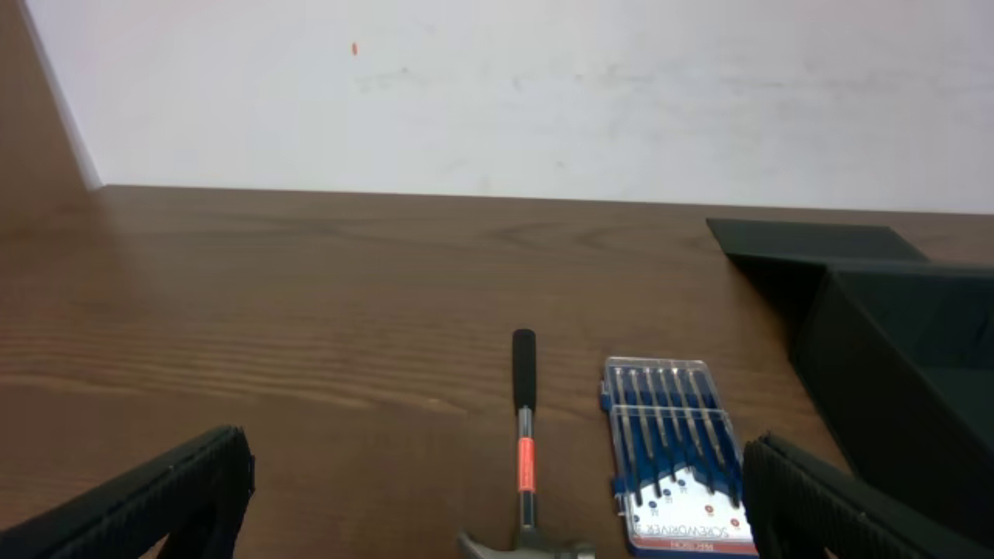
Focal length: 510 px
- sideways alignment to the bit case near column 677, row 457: Right by 101 mm
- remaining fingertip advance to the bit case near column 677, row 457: 142 mm
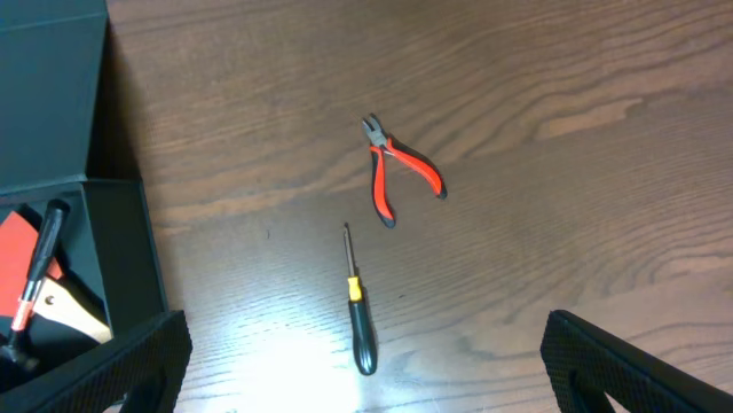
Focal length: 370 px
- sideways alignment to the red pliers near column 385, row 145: Right by 20 mm
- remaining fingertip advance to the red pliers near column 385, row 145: 285 mm
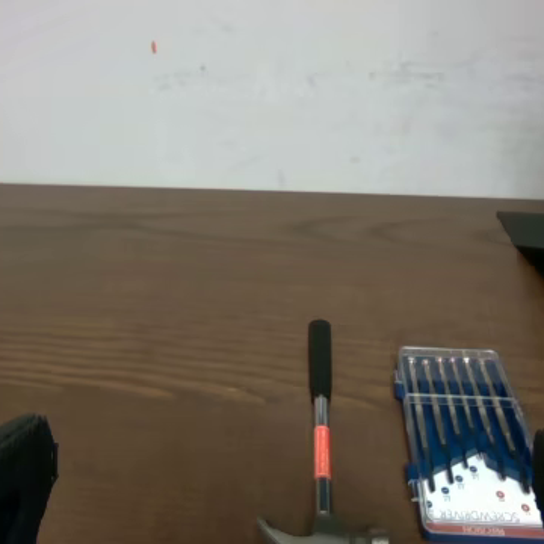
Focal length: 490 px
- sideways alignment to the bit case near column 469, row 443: Right by 101 mm
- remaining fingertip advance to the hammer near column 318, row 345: 234 mm
